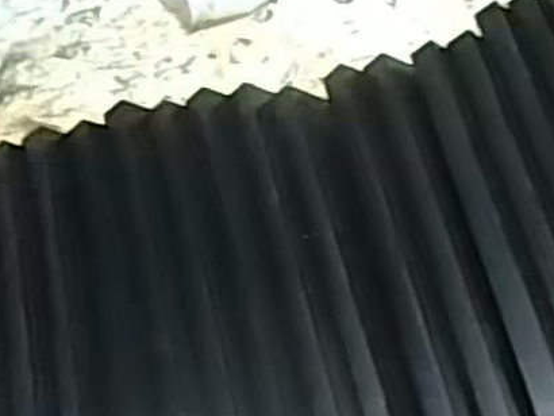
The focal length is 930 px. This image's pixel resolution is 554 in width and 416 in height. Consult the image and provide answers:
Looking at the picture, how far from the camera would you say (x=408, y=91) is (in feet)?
1.496

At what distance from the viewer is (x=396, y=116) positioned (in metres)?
0.450

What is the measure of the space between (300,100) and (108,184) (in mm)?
100

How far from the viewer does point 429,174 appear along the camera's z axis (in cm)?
43.3

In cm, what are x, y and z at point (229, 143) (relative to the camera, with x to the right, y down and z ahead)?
(-2.3, -3.1, 45.5)

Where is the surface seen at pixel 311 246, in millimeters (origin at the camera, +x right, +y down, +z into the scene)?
(16, 17, 423)

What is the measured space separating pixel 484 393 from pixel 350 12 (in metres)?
0.249

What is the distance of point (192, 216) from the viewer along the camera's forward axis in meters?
0.440

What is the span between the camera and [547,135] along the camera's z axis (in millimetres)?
431

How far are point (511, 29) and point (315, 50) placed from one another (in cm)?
11.7

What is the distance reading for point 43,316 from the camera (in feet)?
1.391

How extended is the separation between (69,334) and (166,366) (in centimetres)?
4.6

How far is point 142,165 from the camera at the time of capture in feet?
1.491

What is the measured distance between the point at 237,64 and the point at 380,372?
21.4 cm

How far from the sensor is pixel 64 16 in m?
0.558

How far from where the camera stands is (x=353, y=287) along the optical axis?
0.409m

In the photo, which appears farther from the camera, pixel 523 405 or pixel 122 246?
pixel 122 246

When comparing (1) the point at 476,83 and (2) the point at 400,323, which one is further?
(1) the point at 476,83

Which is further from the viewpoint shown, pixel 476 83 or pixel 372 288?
pixel 476 83

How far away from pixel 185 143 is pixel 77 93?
0.345 feet

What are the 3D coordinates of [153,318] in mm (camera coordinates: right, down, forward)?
(-53, 48, 421)
